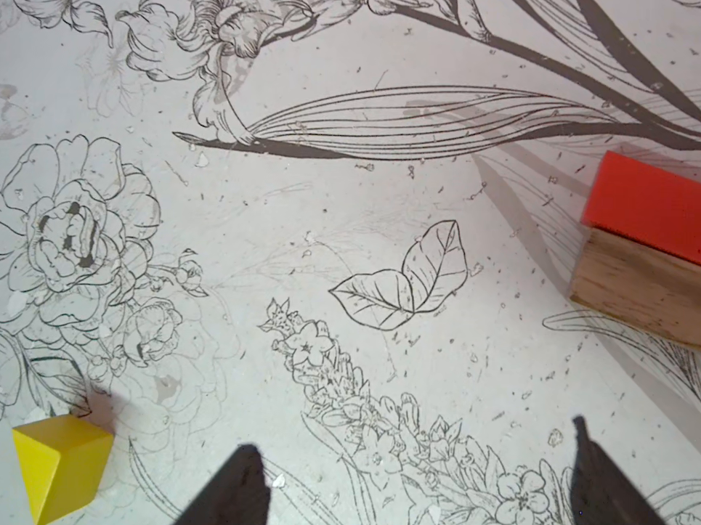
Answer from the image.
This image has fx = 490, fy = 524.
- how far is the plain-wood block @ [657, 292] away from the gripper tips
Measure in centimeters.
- 13.7 cm away.
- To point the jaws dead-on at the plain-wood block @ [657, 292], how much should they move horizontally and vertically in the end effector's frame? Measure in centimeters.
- Move the gripper 9.4 cm to the right and 3.0 cm down.
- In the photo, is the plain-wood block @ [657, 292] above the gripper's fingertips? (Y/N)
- Y.
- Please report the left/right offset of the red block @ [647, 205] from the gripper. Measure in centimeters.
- Estimate: 9.3 cm to the right.
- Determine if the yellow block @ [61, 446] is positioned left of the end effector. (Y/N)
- Y
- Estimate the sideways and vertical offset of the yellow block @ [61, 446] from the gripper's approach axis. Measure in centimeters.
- In gripper coordinates, pointing the fingers straight at the yellow block @ [61, 446] calls for a shift of 15.4 cm to the left and 9.7 cm down.
